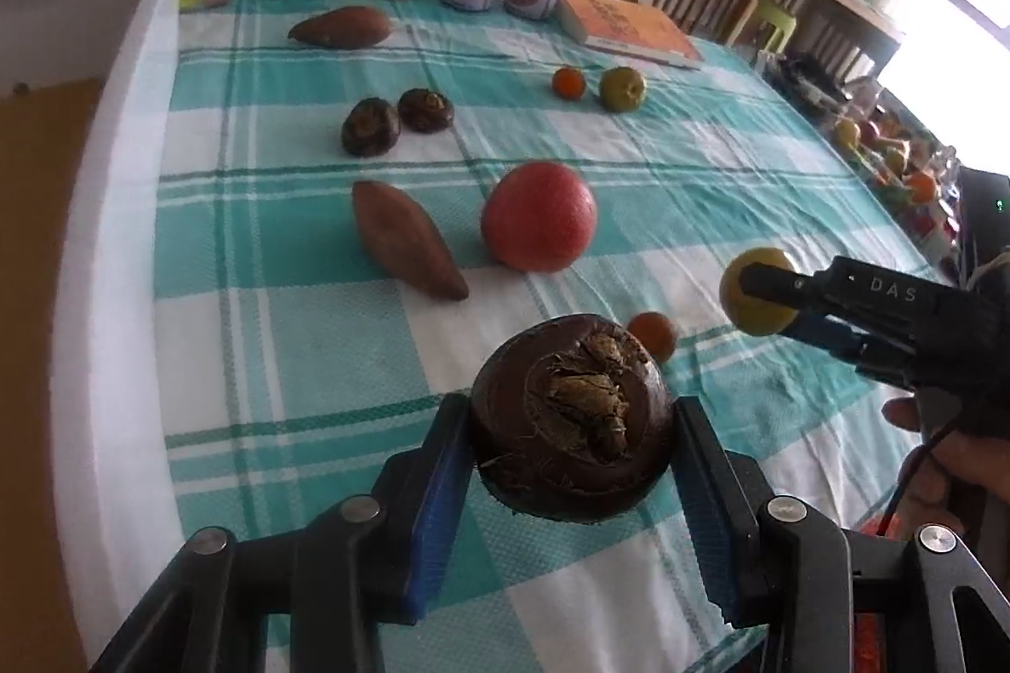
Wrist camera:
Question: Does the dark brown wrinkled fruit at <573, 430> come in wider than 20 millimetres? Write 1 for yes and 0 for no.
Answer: 1

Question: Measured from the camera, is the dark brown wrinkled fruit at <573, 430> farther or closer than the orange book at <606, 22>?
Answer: closer

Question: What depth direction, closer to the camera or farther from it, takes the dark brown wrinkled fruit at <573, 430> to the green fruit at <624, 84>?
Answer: farther

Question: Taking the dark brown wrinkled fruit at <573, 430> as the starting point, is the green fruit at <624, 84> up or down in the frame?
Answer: up

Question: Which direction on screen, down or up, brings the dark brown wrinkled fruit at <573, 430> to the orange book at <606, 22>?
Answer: up

